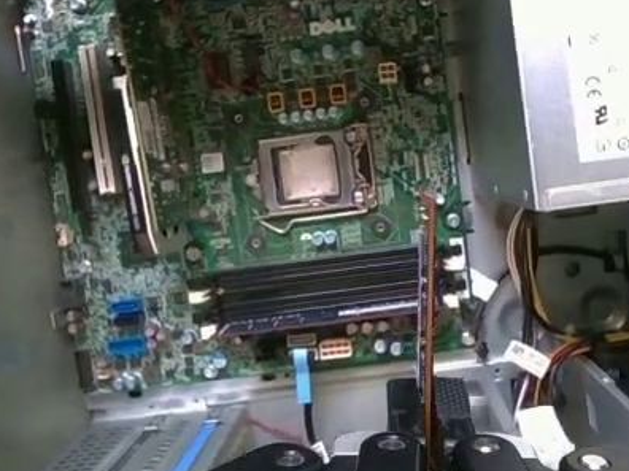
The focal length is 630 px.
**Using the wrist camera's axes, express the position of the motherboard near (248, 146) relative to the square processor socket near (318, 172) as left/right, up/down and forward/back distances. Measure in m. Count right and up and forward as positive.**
[-0.042, 0.016, 0.005]

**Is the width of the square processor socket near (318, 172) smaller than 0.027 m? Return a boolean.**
False

